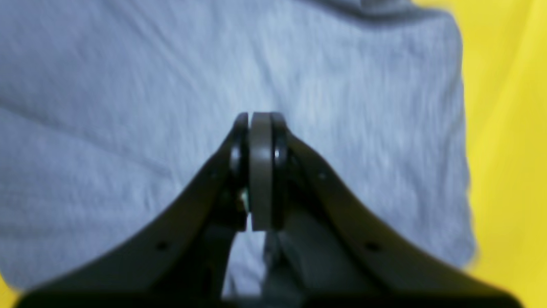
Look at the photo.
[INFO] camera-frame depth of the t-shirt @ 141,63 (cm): 22.3
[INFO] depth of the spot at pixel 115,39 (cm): 22.9
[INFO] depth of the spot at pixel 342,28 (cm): 22.0
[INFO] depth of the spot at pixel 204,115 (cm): 21.3
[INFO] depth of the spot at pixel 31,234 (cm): 20.6
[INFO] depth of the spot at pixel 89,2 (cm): 23.7
